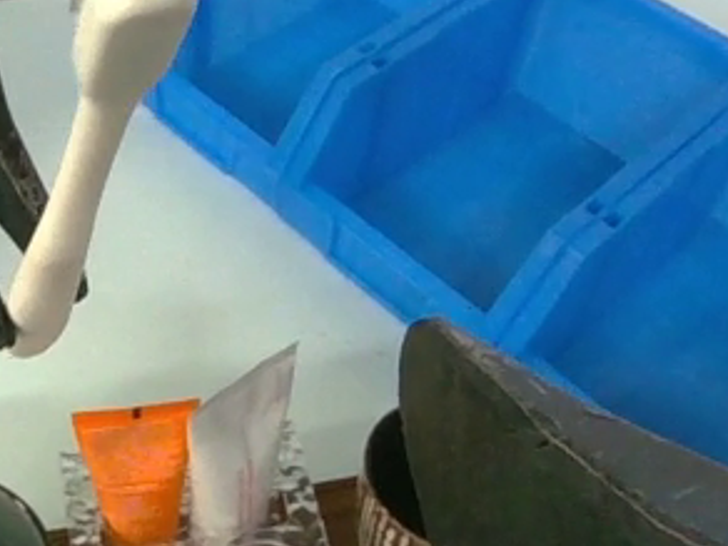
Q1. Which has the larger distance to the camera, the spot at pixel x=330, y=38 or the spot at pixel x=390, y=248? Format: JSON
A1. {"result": "spot at pixel x=330, y=38"}

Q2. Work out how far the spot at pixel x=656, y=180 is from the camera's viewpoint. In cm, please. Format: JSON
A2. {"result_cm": 58.2}

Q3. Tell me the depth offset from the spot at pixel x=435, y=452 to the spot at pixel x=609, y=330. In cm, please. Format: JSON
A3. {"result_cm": 51.3}

